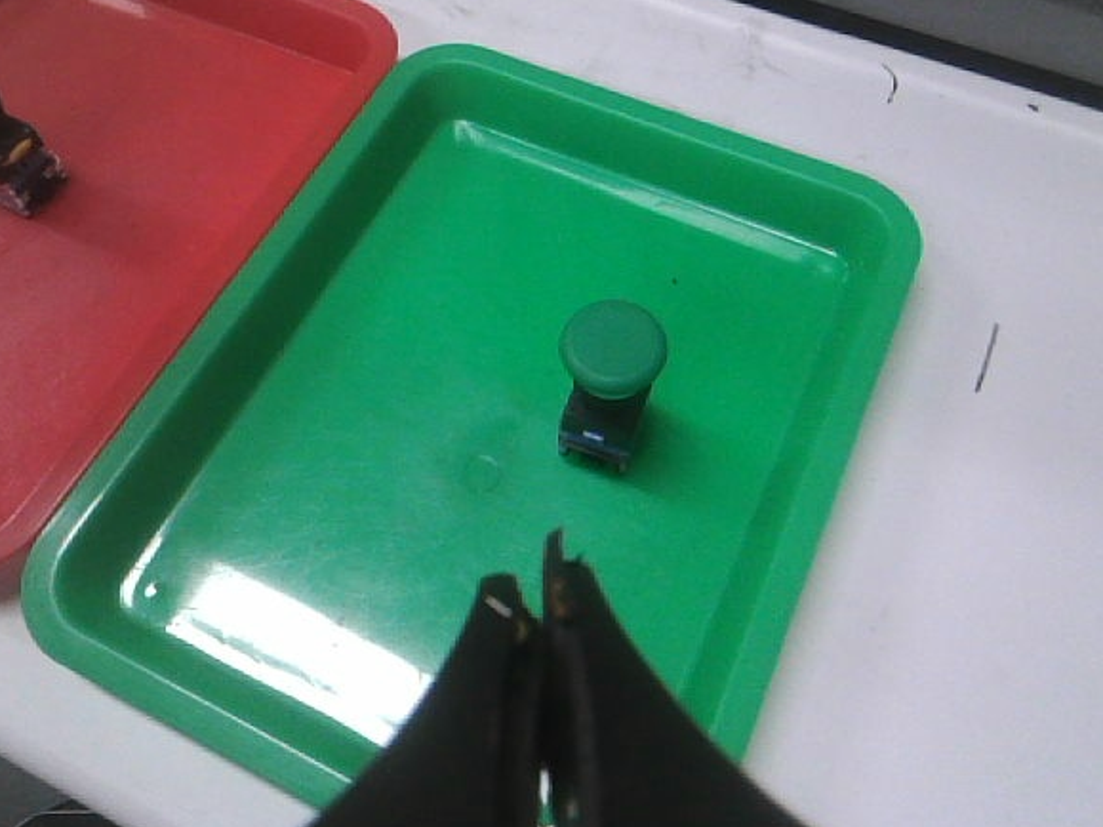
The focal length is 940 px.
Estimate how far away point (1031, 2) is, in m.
0.460
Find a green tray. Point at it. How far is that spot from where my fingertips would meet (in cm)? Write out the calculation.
Where the fingertips would meet: pixel (545, 645), depth ≈ 11.7 cm
Green tray: pixel (263, 563), depth ≈ 37.3 cm
Forward = object depth − fingertip depth = 37.3 − 11.7 = 25.6 cm
Right of the fingertips ≈ -10.5 cm
Down from the fingertips ≈ 3.8 cm
Total distance = √(forward² + right² + down²) = √(25.6² + (-10.5)² + 3.8²) = 27.9 cm
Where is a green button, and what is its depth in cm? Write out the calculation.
Position in the image: (614, 343)
Edge pixels: (577, 312), (648, 383)
Size in pixels = √((648 − 577)² + (383 − 312)²) = 100 px
Physical size ≈ 3.7 cm
Distance = focal length × physical size / size in pixels = 940 × 3.7 / 100 = 34.8 cm
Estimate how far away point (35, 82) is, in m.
0.493
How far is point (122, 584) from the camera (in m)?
0.367
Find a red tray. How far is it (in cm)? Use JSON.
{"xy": [191, 80], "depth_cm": 49.3}
